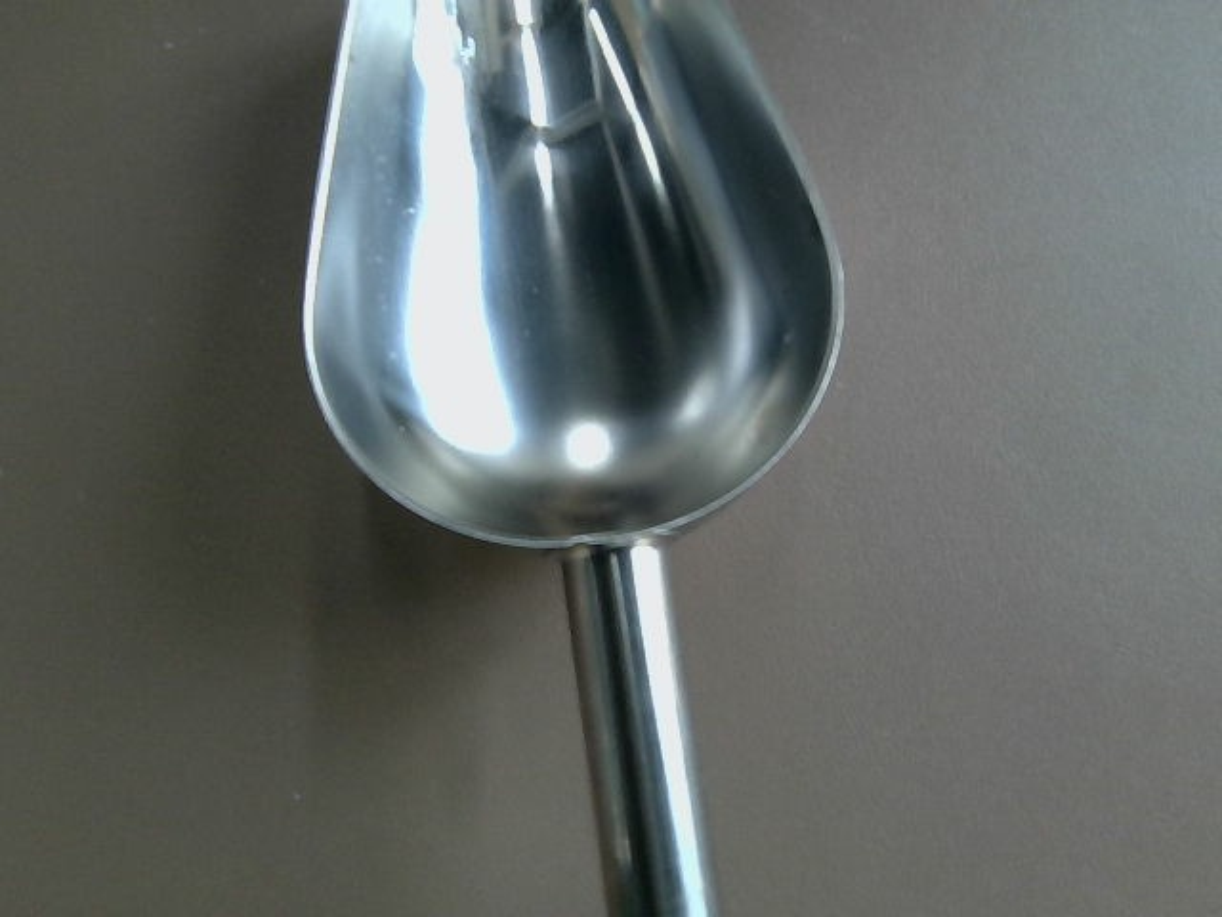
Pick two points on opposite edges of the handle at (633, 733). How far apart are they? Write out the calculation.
Real size ≈ 1.9 cm
Edge pixels: (587, 741), (685, 726)
Size in the image = √((685 - 587)² + (741 - 726)²) = 99 px
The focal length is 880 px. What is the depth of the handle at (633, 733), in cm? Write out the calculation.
Distance from the camera = focal length · real size / size in the image = 880 · 1.9 / 99 = 16.9 cm
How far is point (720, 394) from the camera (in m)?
0.174
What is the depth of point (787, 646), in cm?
19.3
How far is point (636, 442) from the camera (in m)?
0.173
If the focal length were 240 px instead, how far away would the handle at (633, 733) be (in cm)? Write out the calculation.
Distance from the camera = focal length · real size / size in the image = 240 · 1.9 / 99 = 4.6 cm
